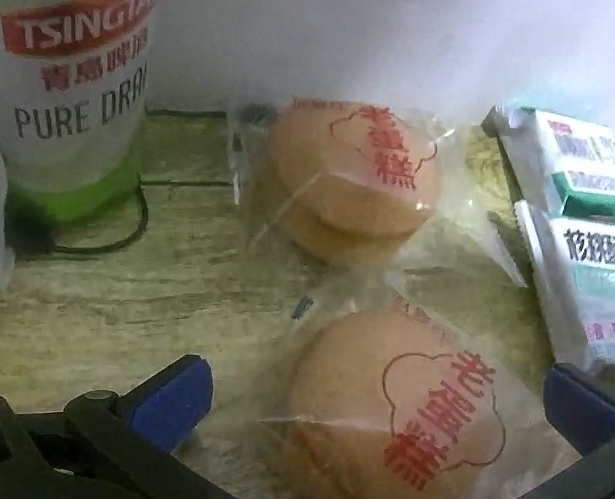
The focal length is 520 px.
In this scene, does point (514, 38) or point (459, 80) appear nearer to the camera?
point (514, 38)

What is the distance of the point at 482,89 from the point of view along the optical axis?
0.853 feet

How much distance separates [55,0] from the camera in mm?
100

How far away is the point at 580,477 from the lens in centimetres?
6.5

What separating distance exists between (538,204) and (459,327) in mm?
83

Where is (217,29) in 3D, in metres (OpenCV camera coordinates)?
(-0.038, -0.088, 0.194)

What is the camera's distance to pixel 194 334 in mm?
184

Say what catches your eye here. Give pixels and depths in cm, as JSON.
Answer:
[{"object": "Tsingtao beer can", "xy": [67, 19], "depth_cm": 10.6}]

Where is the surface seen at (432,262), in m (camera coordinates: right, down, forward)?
(0.056, 0.006, 0.229)

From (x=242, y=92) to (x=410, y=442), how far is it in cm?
16.7

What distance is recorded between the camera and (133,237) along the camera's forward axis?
19.5 centimetres

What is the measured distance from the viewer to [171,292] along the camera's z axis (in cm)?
18.9

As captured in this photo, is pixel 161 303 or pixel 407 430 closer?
pixel 407 430

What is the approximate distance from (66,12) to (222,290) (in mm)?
118

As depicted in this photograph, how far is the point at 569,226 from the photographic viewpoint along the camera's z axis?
0.218 m

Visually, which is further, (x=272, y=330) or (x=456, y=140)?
(x=456, y=140)

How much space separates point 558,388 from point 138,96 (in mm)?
151

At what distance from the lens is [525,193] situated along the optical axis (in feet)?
0.854
